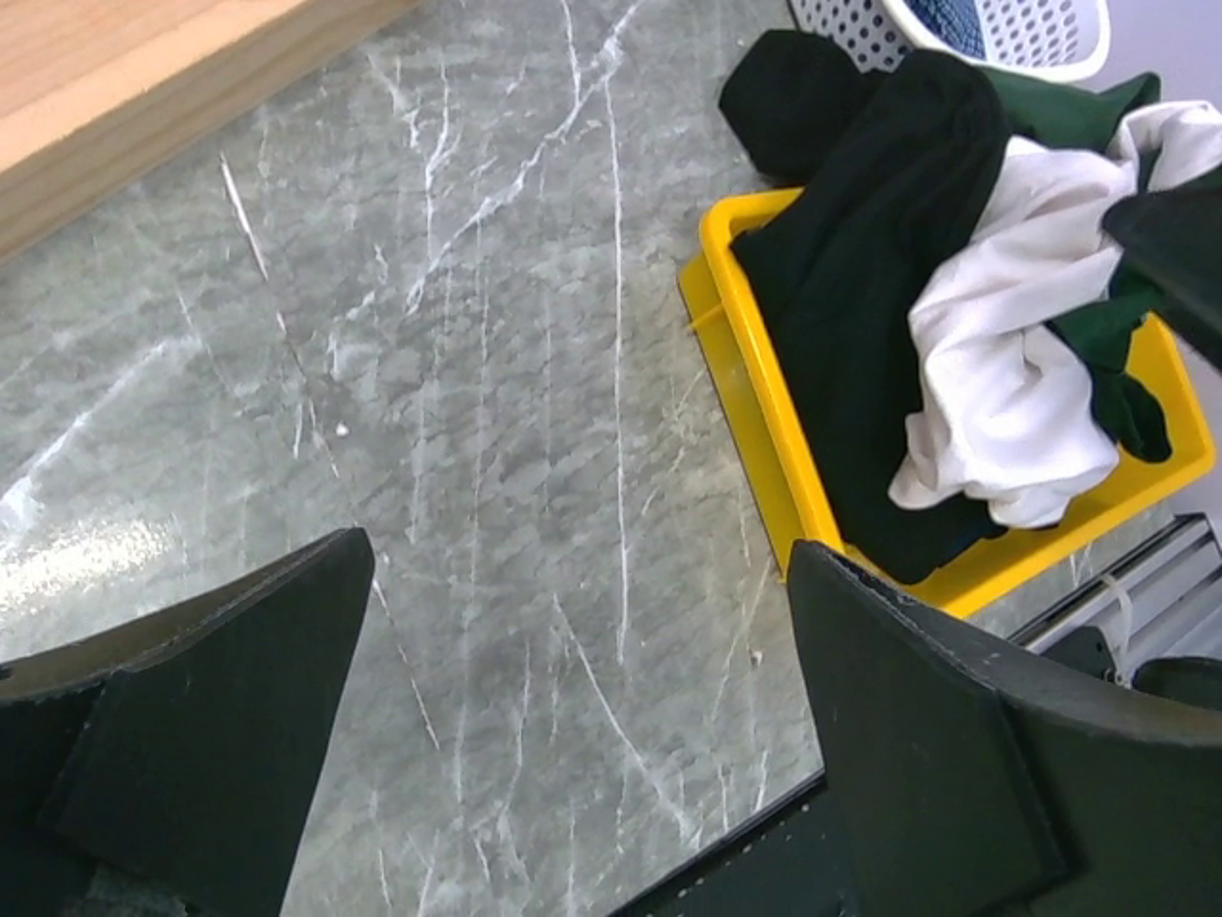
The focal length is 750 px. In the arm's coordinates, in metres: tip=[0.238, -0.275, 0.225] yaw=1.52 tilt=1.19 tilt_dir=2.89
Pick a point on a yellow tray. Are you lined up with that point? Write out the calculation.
Yellow tray: pixel (728, 323)
Going straight down, the gripper lands at: (384, 610)
Error right in the picture ≈ 0.155 m
Error up in the picture ≈ 0.153 m
Picture right, in the arm's axes = (cos(yaw), sin(yaw)) = (cos(1.52), sin(1.52)) = (0.051, 0.999)
Picture up, in the arm's axes = (-sin(yaw), cos(yaw)) = (-0.999, 0.051)
Move = error right · picture right + error up · picture up = 0.155 · (0.051, 0.999) + 0.153 · (-0.999, 0.051) = (-0.145, 0.163) m
Target = tip + move = (0.238, -0.275) + (-0.145, 0.163) = (0.093, -0.112) m
Distance to move = √((-0.145)² + 0.163²) = 0.218 m
Lined up (within 0.02 m)? 0.218 ≥ 0.02, so no
